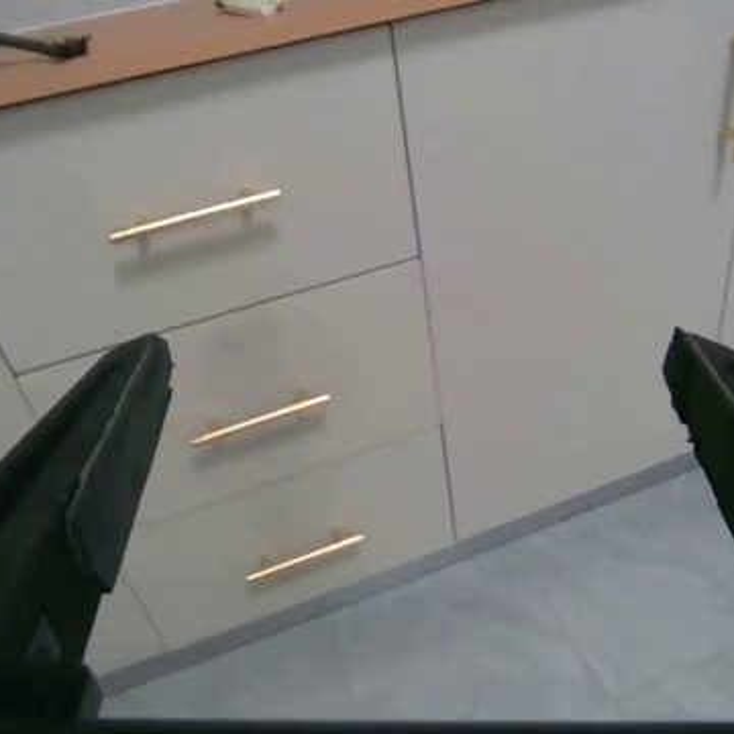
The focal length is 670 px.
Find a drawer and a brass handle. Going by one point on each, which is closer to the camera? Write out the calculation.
Drawer: at (41, 174), depth ≈ 54.7 cm
Brass handle: at (249, 200), depth ≈ 60.4 cm
Compare the depths: 54.7 < 60.4
Answer: drawer
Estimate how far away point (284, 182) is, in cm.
62.6
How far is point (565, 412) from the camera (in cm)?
95.4
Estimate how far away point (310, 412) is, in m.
0.786
